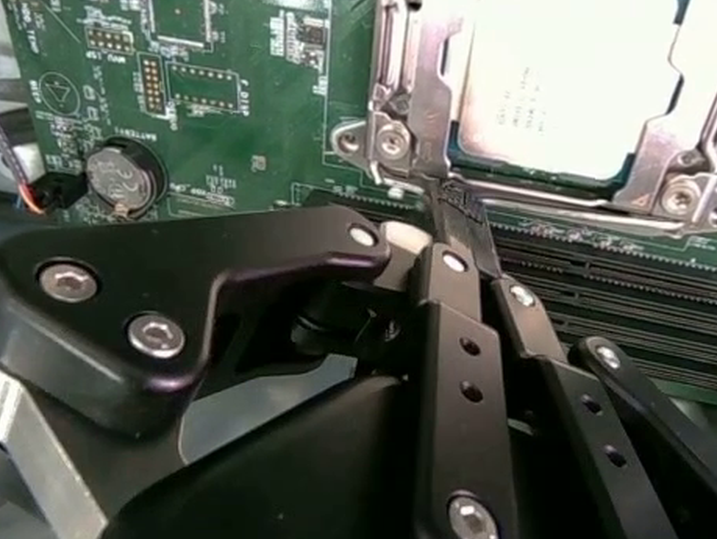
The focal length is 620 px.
### From where this photo was taken, how far away is the spot at (186, 208) (millimeters)? Leave out the unit.
190

### Depth-wise, which is further back, the spot at (649, 113) or the spot at (642, 513)?
spot at (649, 113)

### How far is the spot at (530, 263) from where the picture was taken (millimeters)? Leave out the unit.
166

### Depth estimate for the spot at (377, 116), please. (in millimeters) Leave out the unit.
150

### As seen in the photo, which lies farther from the camera: the spot at (633, 396) or the spot at (327, 66)?
spot at (327, 66)

### Between the spot at (649, 113) and the spot at (530, 263), what's the distance (millimeters)? Leave out the unit.
50

### Say how far the spot at (327, 66) is from the spot at (642, 513). (in millimeters) Leave out the unit.
119

